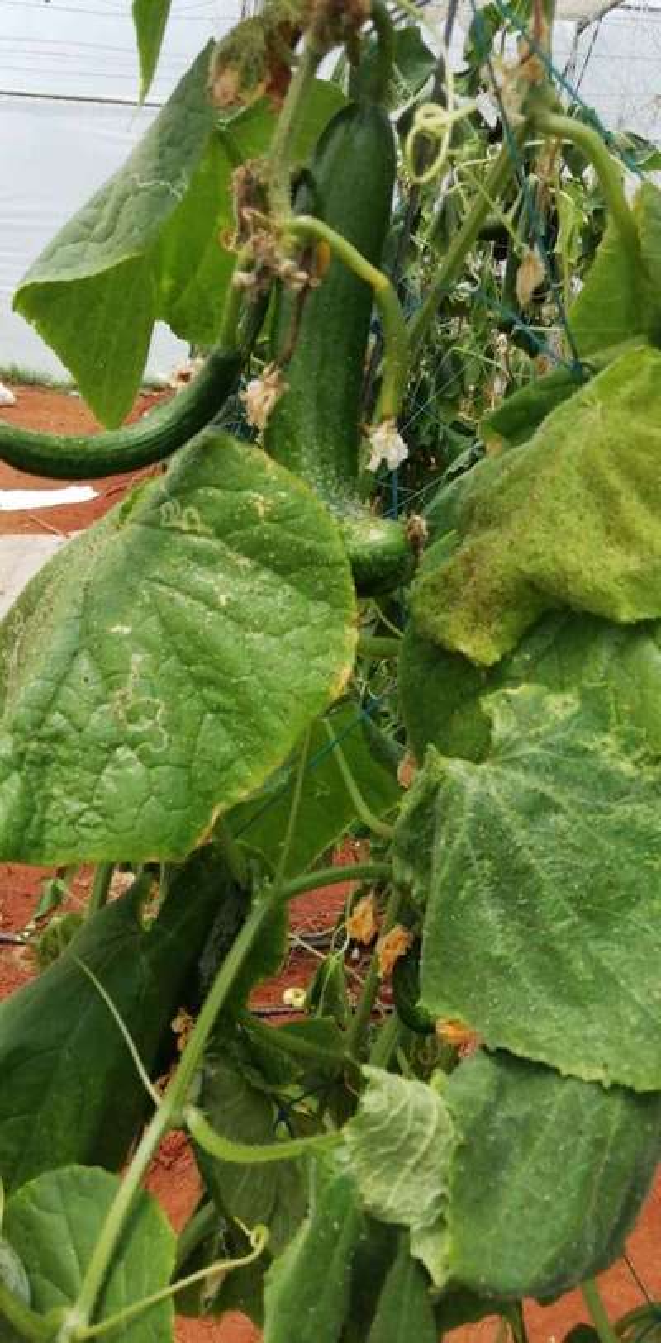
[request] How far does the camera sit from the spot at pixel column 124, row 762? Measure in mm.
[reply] The estimated depth of the spot at pixel column 124, row 762 from the camera is 872 millimetres.
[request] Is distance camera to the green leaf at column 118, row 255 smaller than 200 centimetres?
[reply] Yes.
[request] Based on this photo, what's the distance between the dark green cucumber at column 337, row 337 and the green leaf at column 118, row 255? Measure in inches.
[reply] The vector from the dark green cucumber at column 337, row 337 to the green leaf at column 118, row 255 has a length of 3.8 inches.
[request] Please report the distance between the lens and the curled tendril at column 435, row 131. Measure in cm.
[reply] The curled tendril at column 435, row 131 sits 94.3 centimetres from the camera.
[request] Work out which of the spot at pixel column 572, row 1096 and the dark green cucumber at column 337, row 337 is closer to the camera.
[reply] Between the dark green cucumber at column 337, row 337 and the spot at pixel column 572, row 1096, the nearer to the camera turns out to be the spot at pixel column 572, row 1096.
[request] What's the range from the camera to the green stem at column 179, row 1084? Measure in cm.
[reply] The z-distance from the camera to the green stem at column 179, row 1084 is 95.5 centimetres.
